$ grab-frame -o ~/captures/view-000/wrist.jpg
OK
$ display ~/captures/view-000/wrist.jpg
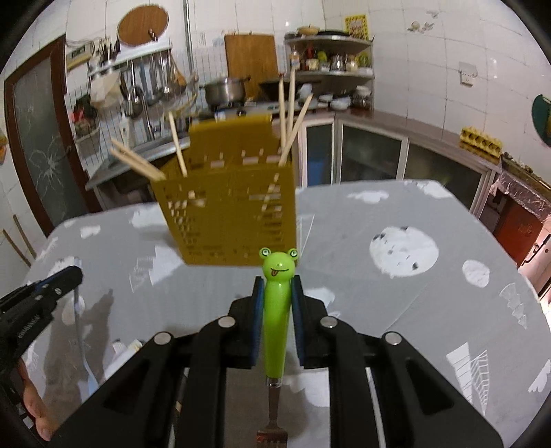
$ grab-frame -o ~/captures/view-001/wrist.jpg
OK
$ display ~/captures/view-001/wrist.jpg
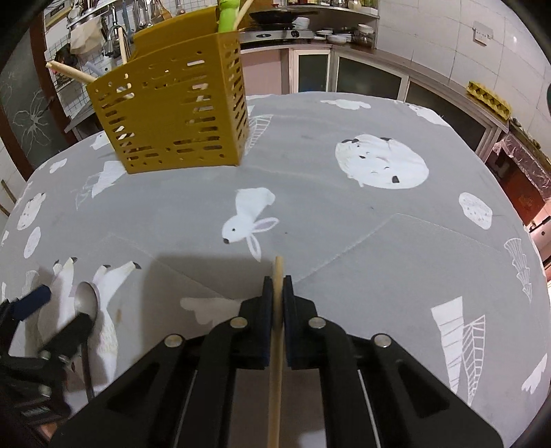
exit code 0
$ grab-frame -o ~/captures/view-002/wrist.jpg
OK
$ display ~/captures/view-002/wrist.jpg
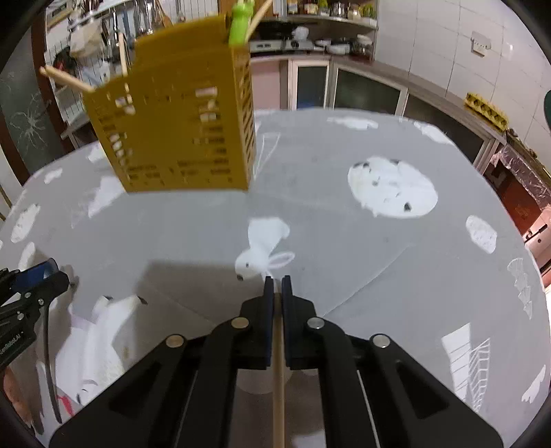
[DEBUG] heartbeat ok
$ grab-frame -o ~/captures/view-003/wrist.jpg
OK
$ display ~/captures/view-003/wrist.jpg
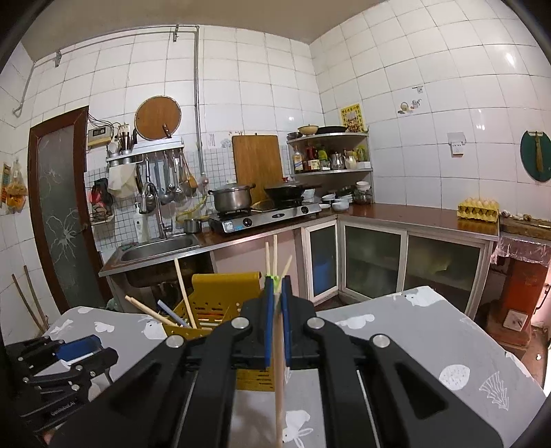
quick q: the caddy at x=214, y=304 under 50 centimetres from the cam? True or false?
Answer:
true
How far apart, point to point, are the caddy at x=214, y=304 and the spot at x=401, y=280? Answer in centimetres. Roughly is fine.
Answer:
119
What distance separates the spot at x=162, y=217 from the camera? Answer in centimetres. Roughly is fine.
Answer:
136
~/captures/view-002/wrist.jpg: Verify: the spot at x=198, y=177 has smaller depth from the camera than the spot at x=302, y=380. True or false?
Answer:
false
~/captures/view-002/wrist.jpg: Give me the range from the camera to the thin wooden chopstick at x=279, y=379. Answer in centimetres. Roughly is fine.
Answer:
9
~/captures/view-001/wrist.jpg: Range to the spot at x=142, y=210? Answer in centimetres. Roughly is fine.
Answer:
17
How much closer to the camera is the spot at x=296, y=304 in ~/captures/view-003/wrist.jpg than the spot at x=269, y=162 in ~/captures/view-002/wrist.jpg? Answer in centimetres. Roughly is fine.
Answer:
12
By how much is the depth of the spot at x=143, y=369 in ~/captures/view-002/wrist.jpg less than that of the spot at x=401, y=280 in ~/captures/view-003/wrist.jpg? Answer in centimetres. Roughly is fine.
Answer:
106
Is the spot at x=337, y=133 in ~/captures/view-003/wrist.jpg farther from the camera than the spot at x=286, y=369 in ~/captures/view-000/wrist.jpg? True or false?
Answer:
true
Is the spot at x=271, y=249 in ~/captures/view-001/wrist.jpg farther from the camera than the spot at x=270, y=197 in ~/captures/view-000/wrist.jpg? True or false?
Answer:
false
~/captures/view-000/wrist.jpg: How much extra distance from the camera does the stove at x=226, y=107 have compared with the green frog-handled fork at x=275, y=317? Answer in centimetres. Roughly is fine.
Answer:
97
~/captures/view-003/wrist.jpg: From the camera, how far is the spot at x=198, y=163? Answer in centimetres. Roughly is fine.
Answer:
149
